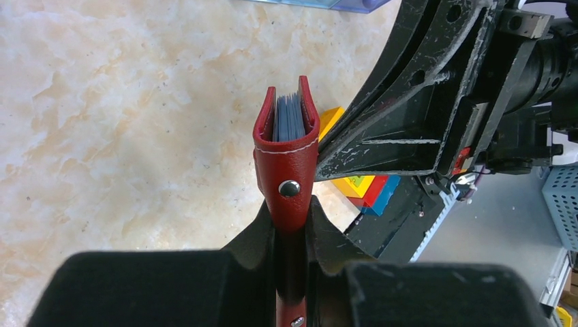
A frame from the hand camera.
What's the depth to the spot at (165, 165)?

27.9 centimeters

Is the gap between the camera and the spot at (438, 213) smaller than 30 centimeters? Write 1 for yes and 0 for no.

0

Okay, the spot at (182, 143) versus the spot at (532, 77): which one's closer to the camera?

the spot at (532, 77)

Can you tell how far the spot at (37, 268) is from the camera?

23.0 centimeters

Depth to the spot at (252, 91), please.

32.6 centimeters

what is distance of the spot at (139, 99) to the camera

26.9 centimeters

